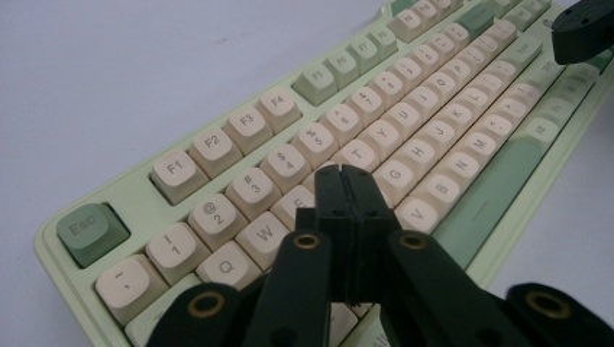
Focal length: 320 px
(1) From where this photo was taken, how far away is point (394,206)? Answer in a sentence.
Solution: From the lens, point (394,206) is about 140 millimetres away.
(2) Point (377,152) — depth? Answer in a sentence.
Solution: The camera is separated from point (377,152) by 152 millimetres.
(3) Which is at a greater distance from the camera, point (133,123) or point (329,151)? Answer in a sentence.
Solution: Of point (133,123) and point (329,151), the more distant from the viewpoint is point (133,123).
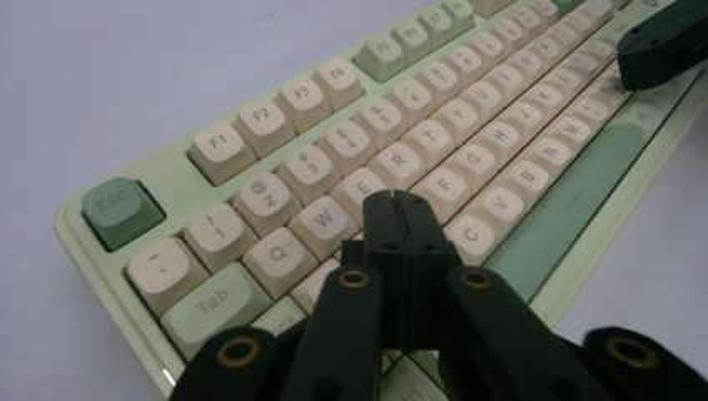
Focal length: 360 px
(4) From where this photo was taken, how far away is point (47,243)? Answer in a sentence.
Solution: From the lens, point (47,243) is about 143 millimetres away.
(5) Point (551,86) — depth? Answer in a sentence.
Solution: The camera is separated from point (551,86) by 170 millimetres.
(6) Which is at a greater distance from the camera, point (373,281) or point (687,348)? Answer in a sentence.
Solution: Of point (373,281) and point (687,348), the more distant from the viewpoint is point (687,348).
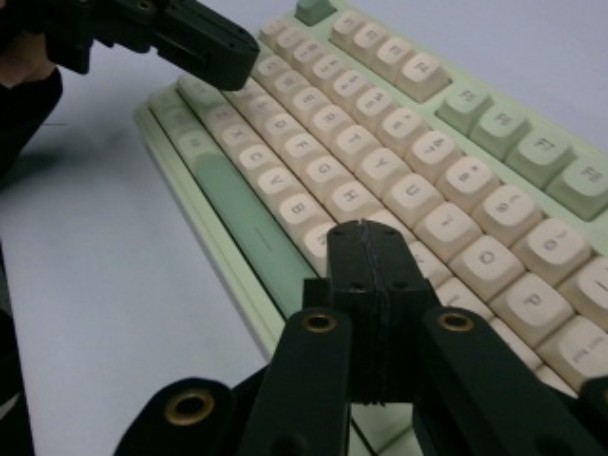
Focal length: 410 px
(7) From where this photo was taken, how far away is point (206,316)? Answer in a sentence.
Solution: From the lens, point (206,316) is about 180 millimetres away.
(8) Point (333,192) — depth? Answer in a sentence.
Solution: The camera is separated from point (333,192) by 164 millimetres.
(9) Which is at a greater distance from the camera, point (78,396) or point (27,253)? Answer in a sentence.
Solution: Of point (78,396) and point (27,253), the more distant from the viewpoint is point (27,253).
